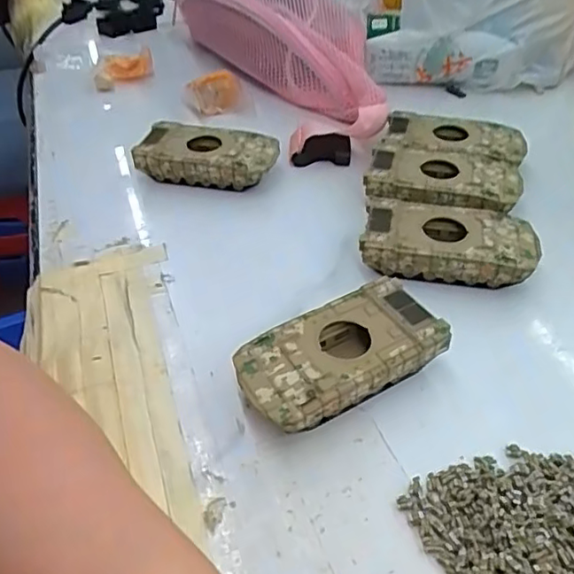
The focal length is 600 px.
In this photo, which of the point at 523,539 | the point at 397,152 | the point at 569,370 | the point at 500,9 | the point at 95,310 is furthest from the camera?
the point at 500,9

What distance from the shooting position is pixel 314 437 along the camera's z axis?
273mm

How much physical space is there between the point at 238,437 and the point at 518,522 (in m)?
0.122

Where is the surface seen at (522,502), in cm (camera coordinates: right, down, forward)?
(9.3, 8.5, 23.7)

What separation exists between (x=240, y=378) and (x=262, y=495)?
0.052 metres

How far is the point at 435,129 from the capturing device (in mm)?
436

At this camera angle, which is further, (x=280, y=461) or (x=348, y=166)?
(x=348, y=166)

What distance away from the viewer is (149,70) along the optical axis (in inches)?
22.34

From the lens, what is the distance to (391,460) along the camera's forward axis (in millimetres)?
263

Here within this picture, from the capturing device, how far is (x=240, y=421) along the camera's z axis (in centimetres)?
28.0

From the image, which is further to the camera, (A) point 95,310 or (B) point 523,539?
(A) point 95,310

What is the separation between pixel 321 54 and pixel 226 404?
30.8cm

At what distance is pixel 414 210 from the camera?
35.7 centimetres

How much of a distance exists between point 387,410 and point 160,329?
0.127 metres

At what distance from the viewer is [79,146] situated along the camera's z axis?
64.1cm

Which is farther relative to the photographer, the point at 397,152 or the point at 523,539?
the point at 397,152

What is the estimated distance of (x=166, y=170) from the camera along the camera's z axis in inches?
16.34

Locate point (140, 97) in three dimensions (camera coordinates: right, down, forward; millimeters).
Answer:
(-142, -184, 583)

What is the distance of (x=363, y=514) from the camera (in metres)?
0.246

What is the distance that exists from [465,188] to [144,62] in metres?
0.342

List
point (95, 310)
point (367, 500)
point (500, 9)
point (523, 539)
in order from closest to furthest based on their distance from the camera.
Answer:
point (523, 539) → point (367, 500) → point (95, 310) → point (500, 9)

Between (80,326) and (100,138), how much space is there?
14.09 inches

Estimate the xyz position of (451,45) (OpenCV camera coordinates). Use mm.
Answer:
(140, -206, 508)
